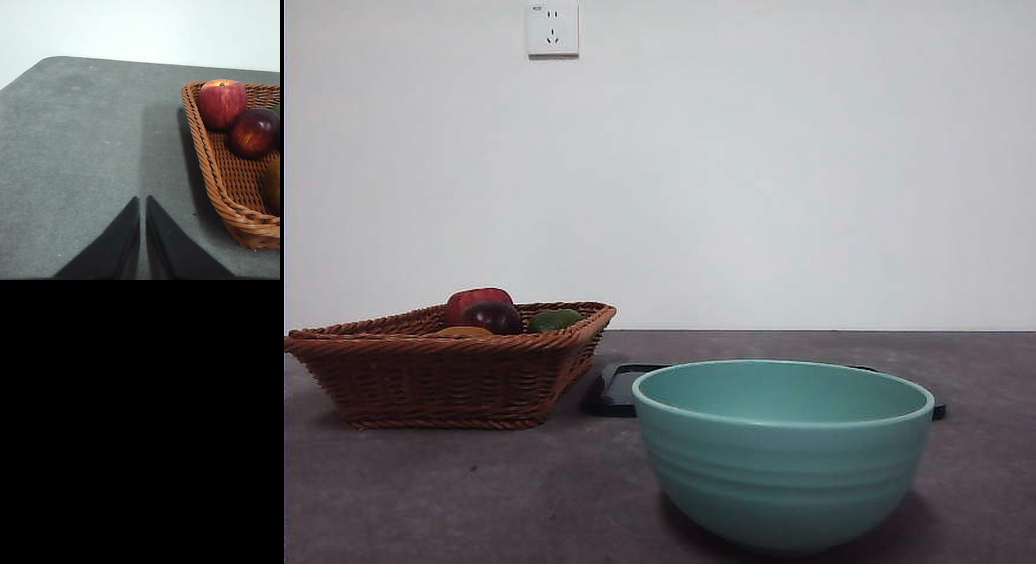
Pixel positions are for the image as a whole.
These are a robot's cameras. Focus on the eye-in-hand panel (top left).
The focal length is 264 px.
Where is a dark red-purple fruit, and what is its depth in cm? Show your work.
Pixel: (255, 132)
Edges: (240, 157), (270, 109)
Apparent span = √((270 - 240)² + (157 - 109)²) = 57 px
Real span ≈ 6.8 cm
Distance = focal length · real span / apparent span = 264 · 6.8 / 57 = 31.5 cm
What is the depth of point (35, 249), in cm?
22.9
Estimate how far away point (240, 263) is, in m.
0.229
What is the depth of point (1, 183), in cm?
29.4
